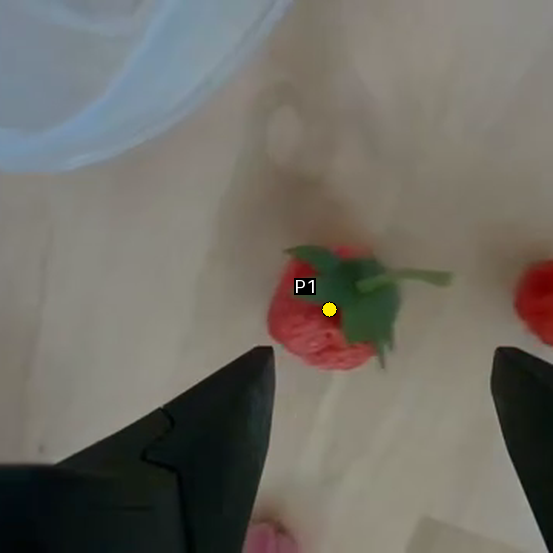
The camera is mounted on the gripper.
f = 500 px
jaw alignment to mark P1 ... 0.4 in to the left, 0.3 in up.
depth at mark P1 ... 4.8 in.
